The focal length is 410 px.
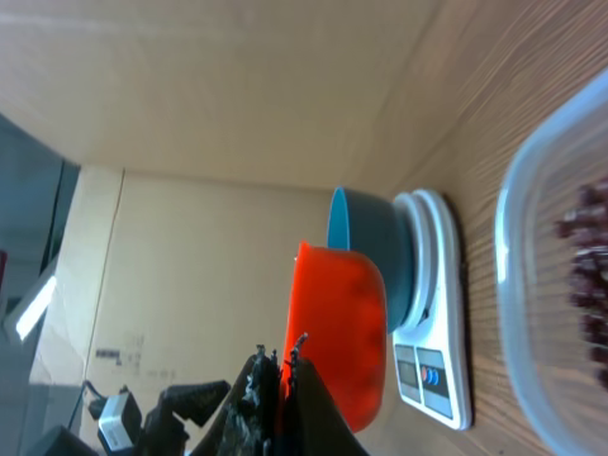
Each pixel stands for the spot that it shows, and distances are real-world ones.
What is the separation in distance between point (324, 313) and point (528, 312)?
0.318 feet

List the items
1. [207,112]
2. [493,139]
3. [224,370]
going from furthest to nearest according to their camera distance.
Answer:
[224,370] > [207,112] > [493,139]

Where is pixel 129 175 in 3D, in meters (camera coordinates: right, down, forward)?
(-0.543, -0.164, 1.259)

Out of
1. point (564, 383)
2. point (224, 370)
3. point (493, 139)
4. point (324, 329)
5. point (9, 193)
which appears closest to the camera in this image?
point (324, 329)

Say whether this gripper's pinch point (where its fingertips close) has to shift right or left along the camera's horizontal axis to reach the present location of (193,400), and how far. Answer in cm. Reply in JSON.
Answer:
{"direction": "left", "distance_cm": 13.3}

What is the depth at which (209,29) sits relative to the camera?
53.4 cm

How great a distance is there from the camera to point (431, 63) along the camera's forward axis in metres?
0.482

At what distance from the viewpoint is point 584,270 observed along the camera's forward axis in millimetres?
165

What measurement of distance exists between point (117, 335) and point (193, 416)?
84.9cm

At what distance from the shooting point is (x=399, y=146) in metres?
0.590

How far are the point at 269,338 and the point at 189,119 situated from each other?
27.37 inches

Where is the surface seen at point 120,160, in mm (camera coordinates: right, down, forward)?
(-503, -186, 1109)

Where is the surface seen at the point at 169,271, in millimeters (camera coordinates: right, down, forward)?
(-414, 134, 1246)

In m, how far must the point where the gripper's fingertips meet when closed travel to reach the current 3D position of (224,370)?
1.213

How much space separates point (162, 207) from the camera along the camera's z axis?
1256mm

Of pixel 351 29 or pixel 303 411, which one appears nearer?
pixel 303 411

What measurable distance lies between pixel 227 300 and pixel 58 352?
0.529 m

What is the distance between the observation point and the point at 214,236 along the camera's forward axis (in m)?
1.253

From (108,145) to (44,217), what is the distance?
3173 millimetres

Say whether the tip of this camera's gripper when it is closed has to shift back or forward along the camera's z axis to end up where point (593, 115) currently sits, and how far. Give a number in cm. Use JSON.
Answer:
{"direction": "forward", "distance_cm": 3.8}

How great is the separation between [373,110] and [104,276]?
964 millimetres

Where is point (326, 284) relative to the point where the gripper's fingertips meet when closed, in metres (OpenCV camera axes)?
(0.010, -0.018, 0.026)

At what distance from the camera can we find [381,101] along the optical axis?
2.276ft

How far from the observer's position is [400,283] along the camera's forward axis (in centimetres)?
37.0

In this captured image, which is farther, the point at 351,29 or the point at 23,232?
the point at 23,232

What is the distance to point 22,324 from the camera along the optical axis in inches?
114.76

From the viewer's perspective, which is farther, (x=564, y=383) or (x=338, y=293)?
(x=564, y=383)
